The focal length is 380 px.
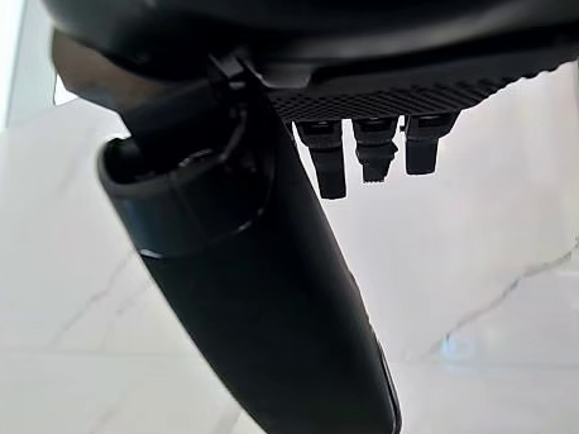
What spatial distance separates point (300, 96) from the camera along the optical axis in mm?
69

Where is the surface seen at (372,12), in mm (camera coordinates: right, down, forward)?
(11, -28, 52)

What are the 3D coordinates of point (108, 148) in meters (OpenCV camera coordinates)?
(-0.030, -0.011, 0.067)

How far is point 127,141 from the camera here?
0.222 feet

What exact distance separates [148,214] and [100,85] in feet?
0.07

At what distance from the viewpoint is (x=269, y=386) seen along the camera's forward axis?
8.1 centimetres

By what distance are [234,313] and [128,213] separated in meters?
0.03

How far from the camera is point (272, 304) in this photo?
7.3 centimetres

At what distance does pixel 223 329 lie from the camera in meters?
0.07

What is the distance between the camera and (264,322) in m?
0.07

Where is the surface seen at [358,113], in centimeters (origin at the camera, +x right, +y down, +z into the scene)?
(1.5, -2.3, 8.3)

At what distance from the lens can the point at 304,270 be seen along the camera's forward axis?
74 millimetres

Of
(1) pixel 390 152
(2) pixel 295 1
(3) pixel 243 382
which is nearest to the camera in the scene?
(2) pixel 295 1

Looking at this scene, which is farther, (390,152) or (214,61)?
(390,152)

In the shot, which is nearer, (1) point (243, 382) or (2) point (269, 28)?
(2) point (269, 28)

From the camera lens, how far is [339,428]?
86mm

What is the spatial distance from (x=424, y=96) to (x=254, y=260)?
0.151 ft

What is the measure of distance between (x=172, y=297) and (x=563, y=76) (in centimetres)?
74.3

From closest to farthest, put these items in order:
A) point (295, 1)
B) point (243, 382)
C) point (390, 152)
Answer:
point (295, 1), point (243, 382), point (390, 152)

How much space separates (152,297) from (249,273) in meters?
0.85

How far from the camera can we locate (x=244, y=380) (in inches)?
3.17

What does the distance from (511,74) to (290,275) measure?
5.3 centimetres

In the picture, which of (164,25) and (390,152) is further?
(390,152)
